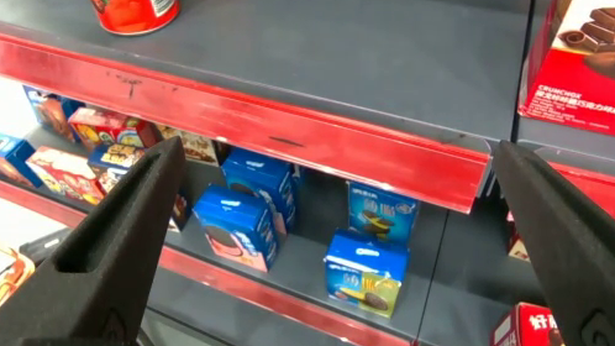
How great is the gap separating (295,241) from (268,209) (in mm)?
107

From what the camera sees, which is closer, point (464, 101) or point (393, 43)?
point (464, 101)

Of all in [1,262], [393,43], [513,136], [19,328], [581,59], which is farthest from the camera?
[1,262]

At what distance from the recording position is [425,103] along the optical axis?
0.254 meters

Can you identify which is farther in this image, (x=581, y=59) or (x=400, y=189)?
(x=400, y=189)

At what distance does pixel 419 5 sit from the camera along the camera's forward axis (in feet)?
1.060

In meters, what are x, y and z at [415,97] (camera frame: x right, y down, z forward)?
(0.070, -0.049, 0.259)

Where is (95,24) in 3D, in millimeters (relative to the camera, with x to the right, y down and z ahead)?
(-180, -127, 342)

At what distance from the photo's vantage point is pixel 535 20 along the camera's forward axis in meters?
0.297

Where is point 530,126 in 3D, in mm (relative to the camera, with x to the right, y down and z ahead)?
(129, -27, 230)

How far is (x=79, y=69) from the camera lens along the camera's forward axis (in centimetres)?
33.4

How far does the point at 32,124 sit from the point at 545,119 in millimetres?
994

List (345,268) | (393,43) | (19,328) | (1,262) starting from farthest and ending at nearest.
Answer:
(1,262) → (345,268) → (393,43) → (19,328)

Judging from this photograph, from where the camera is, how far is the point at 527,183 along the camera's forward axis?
10.1 centimetres

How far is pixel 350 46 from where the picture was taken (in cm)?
29.8

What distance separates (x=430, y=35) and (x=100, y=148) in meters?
0.542

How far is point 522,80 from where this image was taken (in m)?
0.249

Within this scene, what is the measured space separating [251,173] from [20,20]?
0.330 meters

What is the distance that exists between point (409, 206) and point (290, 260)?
0.213 m

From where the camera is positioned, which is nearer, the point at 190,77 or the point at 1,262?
the point at 190,77

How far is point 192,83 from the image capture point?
287mm

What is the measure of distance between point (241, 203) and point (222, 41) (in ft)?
0.971

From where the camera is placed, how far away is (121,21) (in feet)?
1.030
